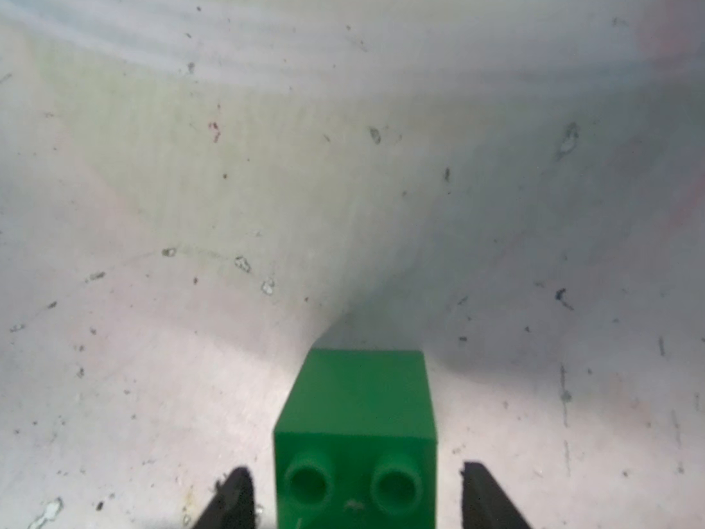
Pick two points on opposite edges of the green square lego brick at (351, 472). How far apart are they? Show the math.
Physical size ≈ 3.1 cm
Opposite edges: (275, 472), (436, 472)
Size in the image = 436 − 275 = 161 px
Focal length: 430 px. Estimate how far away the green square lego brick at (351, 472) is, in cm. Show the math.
Depth = focal length × physical size ÷ size in the image = 430 × 3.1 ÷ 161 = 8.3 cm
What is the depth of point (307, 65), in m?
0.12
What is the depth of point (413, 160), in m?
0.12
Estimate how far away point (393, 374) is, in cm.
10.9
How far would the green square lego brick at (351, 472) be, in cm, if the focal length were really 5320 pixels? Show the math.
Depth = focal length × physical size ÷ size in the image = 5320 × 3.1 ÷ 161 = 102.4 cm
